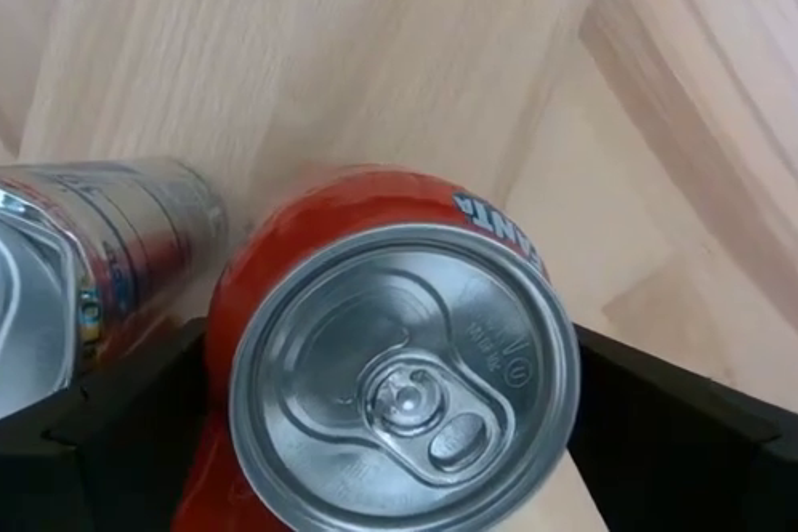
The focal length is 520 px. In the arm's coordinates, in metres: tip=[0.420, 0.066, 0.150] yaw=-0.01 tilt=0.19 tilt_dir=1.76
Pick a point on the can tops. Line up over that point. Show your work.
Can tops: pixel (401, 378)
Where the gripper would land: (384, 334)
Error right in the image ≈ 0.001 m
Error up in the image ≈ 0.001 m
Image right, in the arm's axes = (cos(yaw), sin(yaw)) = (cos(-0.01), sin(-0.01)) = (1.000, -0.010)
Image up, in the arm's axes = (-sin(yaw), cos(yaw)) = (0.010, 1.000)
Move = error right × image right + error up × image up = 0.001 × (1.000, -0.010) + 0.001 × (0.010, 1.000) = (0.001, 0.001) m
New position = tip + move = (0.420, 0.066) + (0.001, 0.001) = (0.421, 0.067) m
Length of the move = √(0.001² + 0.001²) = 0.001 m
Lined up before moving (within 0.02 m)? 0.001 < 0.02, so yes
